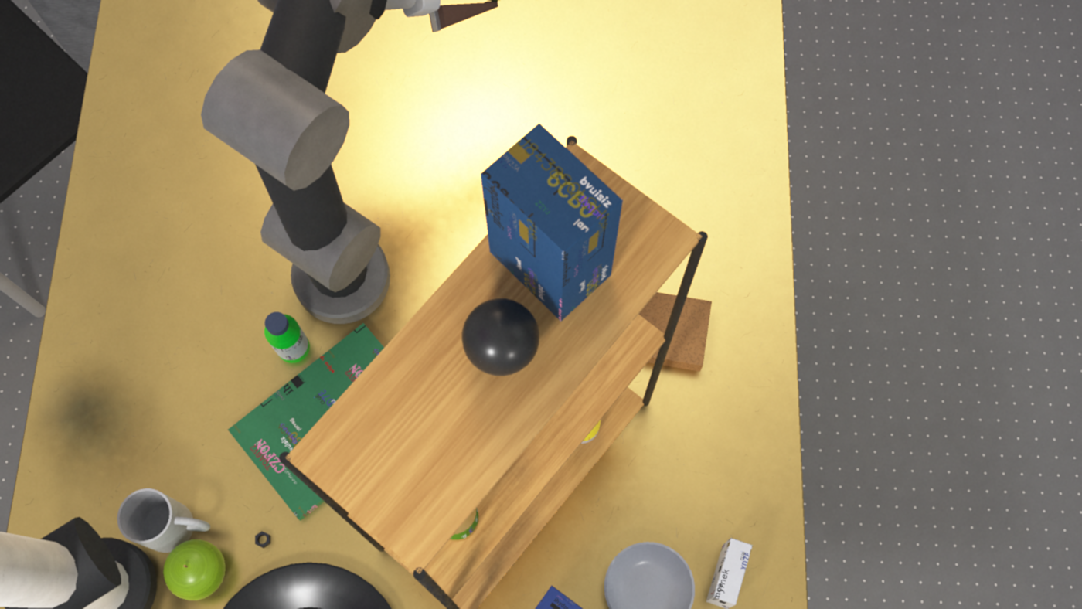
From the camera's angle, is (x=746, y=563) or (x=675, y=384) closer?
(x=746, y=563)

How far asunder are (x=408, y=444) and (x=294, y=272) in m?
0.741

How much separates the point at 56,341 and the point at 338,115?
0.701 metres

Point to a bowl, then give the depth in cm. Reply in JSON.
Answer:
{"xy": [649, 579], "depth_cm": 156.7}

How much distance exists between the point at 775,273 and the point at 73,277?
103.6 centimetres

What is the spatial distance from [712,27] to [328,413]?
3.597ft

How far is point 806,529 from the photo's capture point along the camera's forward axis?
8.023 ft

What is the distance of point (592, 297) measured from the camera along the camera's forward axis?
1.041m

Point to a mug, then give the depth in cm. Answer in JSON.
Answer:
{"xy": [153, 518], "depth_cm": 159.5}

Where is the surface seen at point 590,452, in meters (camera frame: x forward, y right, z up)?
(1.620, 0.070, -0.207)

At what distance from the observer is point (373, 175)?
1766 millimetres

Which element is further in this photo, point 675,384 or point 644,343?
point 675,384

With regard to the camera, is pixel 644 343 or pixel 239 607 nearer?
pixel 644 343

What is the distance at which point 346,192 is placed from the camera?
1.757 meters

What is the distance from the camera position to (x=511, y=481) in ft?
4.256

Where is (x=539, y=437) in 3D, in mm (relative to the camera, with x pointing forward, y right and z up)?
(1314, -1, -150)

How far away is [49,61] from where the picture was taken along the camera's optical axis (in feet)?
7.508

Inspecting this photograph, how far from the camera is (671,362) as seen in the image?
164.8cm

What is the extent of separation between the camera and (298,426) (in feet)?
5.329
